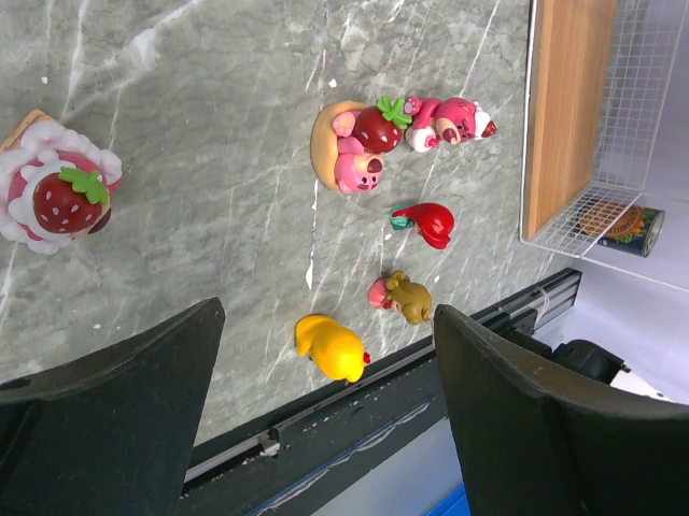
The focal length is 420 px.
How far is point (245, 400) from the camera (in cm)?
32.6
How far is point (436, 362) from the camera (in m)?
0.514
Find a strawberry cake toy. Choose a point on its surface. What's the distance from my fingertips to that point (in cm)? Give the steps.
Where the fingertips would meet: at (326, 310), depth: about 14.9 cm
Strawberry cake toy: at (58, 180), depth: about 14.2 cm
Forward = object depth - fingertip depth = 14.2 - 14.9 = -0.7 cm
Right of the fingertips: about -9.1 cm
Down from the fingertips: about -4.5 cm
Straight-line distance = sqrt(forward^2 + right^2 + down^2) = sqrt((-0.7)^2 + (-9.1)^2 + (-4.5)^2) = 10.2 cm
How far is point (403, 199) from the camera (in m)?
0.374
